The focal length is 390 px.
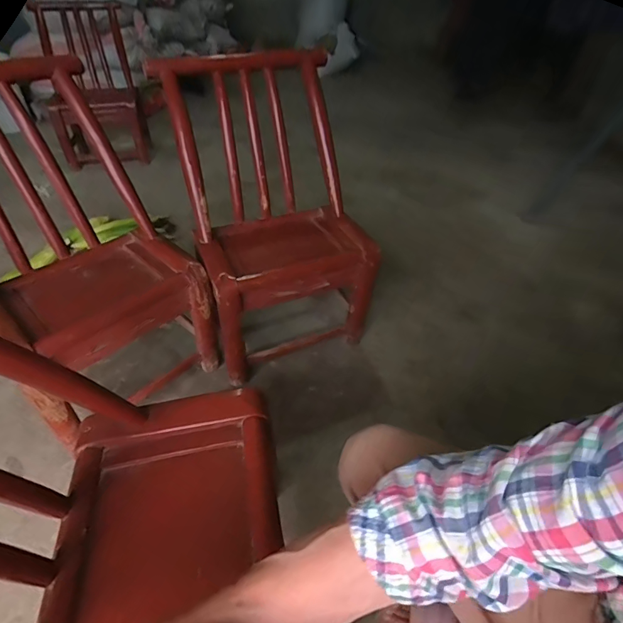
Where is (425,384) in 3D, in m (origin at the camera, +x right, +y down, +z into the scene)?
(0.287, 0.183, 0.973)

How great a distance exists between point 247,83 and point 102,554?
0.97m

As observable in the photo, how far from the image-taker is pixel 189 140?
33.97 inches

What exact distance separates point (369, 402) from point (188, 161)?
0.70 metres

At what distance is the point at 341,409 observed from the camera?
93.9 centimetres

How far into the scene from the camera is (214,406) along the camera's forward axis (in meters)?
0.55

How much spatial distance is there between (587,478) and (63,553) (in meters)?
0.50

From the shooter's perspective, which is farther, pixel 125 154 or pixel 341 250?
pixel 125 154

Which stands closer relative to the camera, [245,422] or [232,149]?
[245,422]

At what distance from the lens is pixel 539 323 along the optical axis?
4.017 ft

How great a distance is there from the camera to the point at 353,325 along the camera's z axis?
101.8cm

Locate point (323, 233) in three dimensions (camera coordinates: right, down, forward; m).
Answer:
(0.030, -0.199, 0.994)

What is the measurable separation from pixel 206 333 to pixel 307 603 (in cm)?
70.0

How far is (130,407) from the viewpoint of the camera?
1.670 ft

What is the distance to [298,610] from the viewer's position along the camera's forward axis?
10.88 inches

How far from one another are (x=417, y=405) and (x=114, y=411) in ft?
2.28

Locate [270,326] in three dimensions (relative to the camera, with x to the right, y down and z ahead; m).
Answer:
(-0.122, 0.044, 1.149)

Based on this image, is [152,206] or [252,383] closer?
[252,383]

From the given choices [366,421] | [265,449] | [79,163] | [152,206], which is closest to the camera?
[265,449]

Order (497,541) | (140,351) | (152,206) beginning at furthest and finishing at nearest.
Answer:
(152,206) → (140,351) → (497,541)

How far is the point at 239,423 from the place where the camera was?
544 mm

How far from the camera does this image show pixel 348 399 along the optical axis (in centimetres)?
95.8

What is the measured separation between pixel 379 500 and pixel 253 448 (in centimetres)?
26.9
